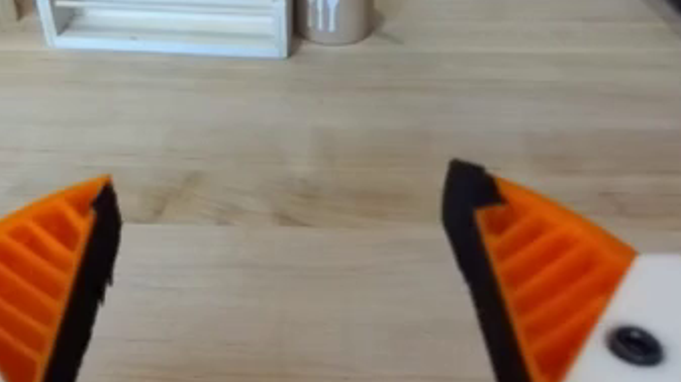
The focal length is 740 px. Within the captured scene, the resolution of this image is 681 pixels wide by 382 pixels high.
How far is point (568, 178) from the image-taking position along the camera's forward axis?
483mm

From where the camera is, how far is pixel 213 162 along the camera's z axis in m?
0.47

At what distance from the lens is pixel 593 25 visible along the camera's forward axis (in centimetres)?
63.4

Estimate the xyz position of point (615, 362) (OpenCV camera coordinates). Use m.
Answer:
(0.043, 0.027, 0.124)

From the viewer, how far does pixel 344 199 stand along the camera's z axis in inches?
17.88

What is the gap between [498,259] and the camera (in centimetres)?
15.9

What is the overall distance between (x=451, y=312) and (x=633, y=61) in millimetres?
307

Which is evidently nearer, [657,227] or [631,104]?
[657,227]

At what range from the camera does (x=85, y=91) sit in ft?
1.69

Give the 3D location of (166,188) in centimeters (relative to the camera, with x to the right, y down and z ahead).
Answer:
(-10.7, -0.1, 44.8)

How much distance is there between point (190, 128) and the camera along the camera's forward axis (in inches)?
19.45

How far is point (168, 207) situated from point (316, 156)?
10.3 cm

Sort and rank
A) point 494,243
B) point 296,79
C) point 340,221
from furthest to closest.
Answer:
point 296,79 → point 340,221 → point 494,243

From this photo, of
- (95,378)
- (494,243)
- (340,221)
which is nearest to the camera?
(494,243)

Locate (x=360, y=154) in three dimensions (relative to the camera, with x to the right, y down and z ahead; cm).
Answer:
(1.2, -2.4, 48.7)

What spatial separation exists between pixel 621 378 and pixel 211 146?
387mm

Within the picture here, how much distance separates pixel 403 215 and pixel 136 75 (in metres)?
0.23

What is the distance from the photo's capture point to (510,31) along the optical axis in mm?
617

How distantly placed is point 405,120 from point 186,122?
0.494ft

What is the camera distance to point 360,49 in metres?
0.58

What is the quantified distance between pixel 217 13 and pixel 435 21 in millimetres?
186

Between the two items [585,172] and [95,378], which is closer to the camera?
[95,378]

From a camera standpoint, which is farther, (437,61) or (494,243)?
(437,61)
